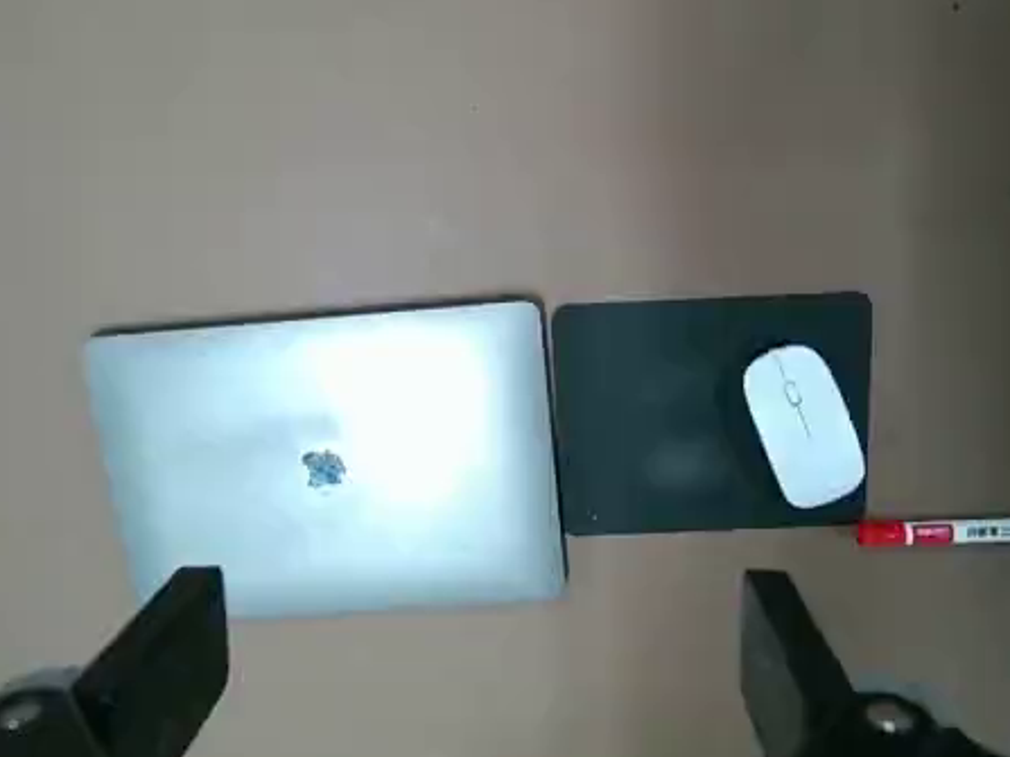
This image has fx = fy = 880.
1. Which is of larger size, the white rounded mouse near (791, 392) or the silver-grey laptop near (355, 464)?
the silver-grey laptop
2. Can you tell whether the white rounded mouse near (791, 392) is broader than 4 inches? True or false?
false
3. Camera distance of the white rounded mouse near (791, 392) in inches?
about 22.0 inches
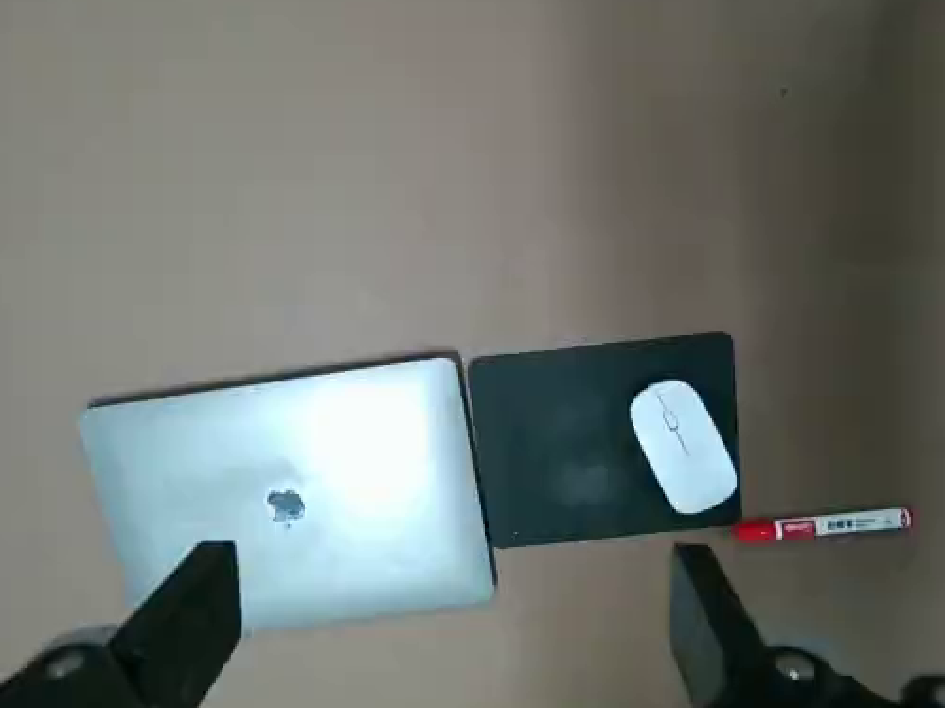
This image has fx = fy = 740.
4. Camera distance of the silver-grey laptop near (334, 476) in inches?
about 23.0 inches
